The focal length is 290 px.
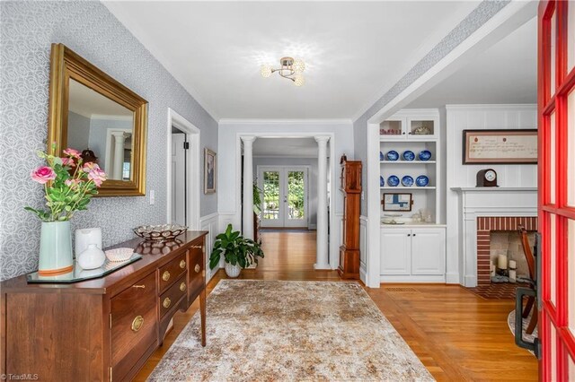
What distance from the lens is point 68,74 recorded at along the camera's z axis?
55.4 inches

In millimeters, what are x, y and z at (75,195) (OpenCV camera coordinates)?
(-885, 17, 1205)

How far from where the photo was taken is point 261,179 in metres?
9.95

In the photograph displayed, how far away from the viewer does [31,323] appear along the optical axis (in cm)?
100

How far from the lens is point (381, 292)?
12.0 feet

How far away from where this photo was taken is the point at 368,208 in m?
3.91

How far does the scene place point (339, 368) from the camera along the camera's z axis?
2072 mm

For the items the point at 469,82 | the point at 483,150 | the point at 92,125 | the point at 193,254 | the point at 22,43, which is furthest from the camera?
the point at 483,150

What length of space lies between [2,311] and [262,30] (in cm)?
212

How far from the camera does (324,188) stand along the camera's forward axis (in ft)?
15.8

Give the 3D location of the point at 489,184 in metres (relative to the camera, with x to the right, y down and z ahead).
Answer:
(2.74, -0.09, 3.94)

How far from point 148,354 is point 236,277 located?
293cm

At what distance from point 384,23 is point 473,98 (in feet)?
7.72

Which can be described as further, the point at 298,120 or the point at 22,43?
the point at 298,120

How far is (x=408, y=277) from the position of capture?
13.3 feet

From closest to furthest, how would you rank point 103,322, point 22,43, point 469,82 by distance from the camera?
point 103,322
point 22,43
point 469,82

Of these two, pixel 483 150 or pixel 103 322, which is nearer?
pixel 103 322

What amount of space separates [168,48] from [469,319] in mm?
3796

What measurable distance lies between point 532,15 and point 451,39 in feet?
2.05

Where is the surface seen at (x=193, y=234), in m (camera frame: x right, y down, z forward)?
(-0.73, 0.34, 2.25)

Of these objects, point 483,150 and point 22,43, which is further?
point 483,150

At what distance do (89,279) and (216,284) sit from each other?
9.82ft

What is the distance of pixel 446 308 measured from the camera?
3.21m
